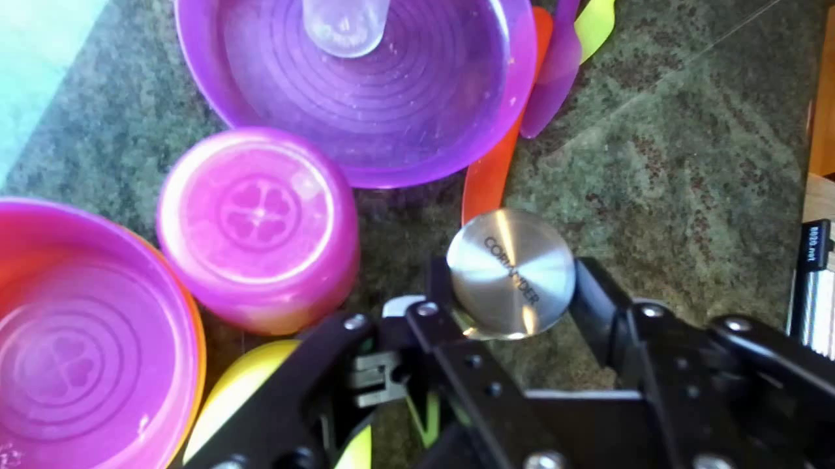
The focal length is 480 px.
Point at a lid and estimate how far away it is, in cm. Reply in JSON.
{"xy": [509, 256], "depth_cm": 16.1}
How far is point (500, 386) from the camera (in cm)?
9.0
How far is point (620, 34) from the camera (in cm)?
31.0
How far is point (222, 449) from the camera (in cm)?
8.1
